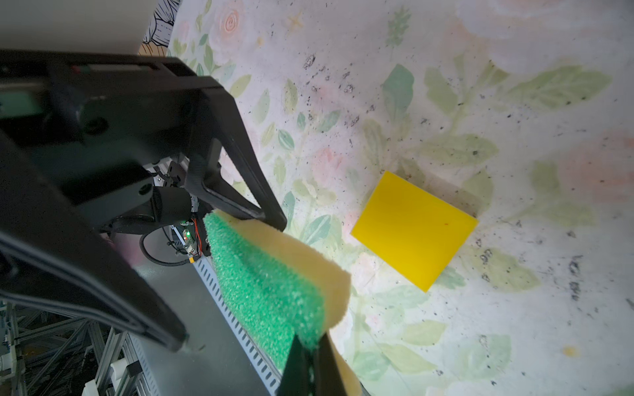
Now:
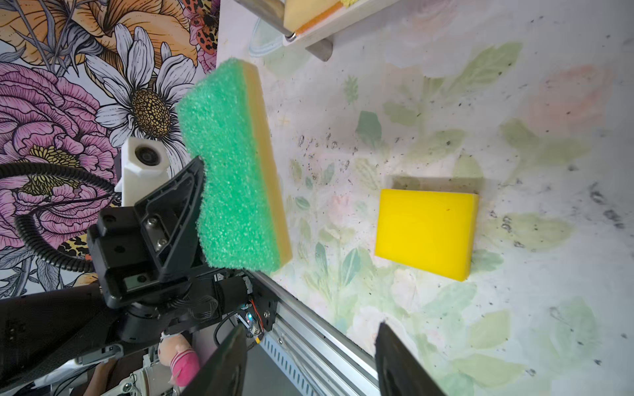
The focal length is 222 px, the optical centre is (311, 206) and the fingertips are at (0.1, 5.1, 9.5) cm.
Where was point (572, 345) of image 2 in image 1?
[482, 366]
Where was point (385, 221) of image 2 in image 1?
[374, 205]
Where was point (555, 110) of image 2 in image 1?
[593, 172]
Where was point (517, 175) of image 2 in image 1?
[521, 217]
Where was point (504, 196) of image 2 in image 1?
[497, 231]
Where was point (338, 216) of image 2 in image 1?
[323, 174]
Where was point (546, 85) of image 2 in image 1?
[602, 142]
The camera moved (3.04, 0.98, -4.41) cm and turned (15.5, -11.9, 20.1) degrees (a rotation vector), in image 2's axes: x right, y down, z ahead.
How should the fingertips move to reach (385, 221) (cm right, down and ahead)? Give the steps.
In image 1: (374, 205)
Lens distortion: small
With the camera's turn undone = (374, 205) rotated by (-15.5, 11.9, -20.1) degrees = (436, 235)
Shift in x = 436 - 385 = 51 px
Pixels from centre = 436 - 311 = 125 px
Depth = (focal length * move right - pixels from centre * move ahead) / shift = (222 * 3.04 - 125 * (-4.41)) / 51 = (674.88 - (-551.25)) / 51 = 1226.13 / 51 = 24.0 cm
Right of the camera = (x - centre x) * depth / focal length = (385 - 311) * 24.0 / 222 = 8.0 cm
Down from the camera = (y - centre y) * depth / focal length = (221 - 206) * 24.0 / 222 = 1.6 cm
From the fingertips = (right, down, depth) - fingertips = (8.0, 1.6, 24.0) - (0.1, 5.1, 9.5) = (7.9, -3.5, 14.5) cm
Between the fingers? no
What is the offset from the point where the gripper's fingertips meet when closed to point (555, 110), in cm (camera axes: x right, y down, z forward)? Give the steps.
In image 1: (593, 172)
Lens distortion: small
With the camera's turn undone = (593, 172) rotated by (-15.5, 11.9, -20.1) degrees = (693, 100)
Shift in x = 693 - 555 = 138 px
Pixels from centre = 693 - 311 = 382 px
Depth = (focal length * move right - pixels from centre * move ahead) / shift = (222 * 3.04 - 382 * (-4.41)) / 138 = (674.88 - (-1684.62)) / 138 = 2359.5 / 138 = 17.1 cm
Right of the camera: about 18.9 cm
Down from the camera: about -7.0 cm
From the fingertips = (right, down, depth) - fingertips = (18.9, -7.0, 17.1) - (0.1, 5.1, 9.5) = (18.8, -12.1, 7.6) cm
Between the fingers? no
